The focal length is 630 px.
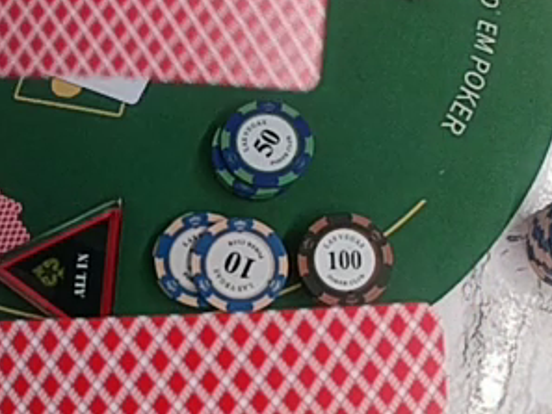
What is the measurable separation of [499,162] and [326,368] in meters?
0.24

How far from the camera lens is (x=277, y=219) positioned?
0.900ft

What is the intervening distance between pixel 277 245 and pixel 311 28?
184 mm

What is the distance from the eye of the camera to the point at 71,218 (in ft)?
0.88

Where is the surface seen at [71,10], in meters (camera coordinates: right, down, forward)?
(-0.026, -0.026, 0.076)

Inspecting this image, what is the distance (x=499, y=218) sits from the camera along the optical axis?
0.28m

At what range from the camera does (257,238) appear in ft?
0.85

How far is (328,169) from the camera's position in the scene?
0.928 ft

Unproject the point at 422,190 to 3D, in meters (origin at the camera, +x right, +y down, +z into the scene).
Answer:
(0.067, -0.008, 0.284)

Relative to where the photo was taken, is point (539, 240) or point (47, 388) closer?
point (47, 388)

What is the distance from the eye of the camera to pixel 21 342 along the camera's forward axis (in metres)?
0.07

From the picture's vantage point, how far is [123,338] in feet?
0.24

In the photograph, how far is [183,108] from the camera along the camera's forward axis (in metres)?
0.29

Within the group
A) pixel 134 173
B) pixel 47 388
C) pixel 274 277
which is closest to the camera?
pixel 47 388

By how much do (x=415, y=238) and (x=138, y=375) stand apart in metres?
0.22

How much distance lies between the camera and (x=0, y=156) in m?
0.27

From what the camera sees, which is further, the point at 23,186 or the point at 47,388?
the point at 23,186

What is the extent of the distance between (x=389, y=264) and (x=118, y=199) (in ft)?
0.40

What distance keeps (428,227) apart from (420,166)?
0.095ft

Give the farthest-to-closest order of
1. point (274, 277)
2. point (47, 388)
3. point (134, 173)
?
point (134, 173) → point (274, 277) → point (47, 388)

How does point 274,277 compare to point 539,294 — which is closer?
point 274,277

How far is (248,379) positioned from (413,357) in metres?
0.02

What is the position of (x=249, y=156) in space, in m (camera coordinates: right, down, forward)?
(-0.011, -0.021, 0.267)
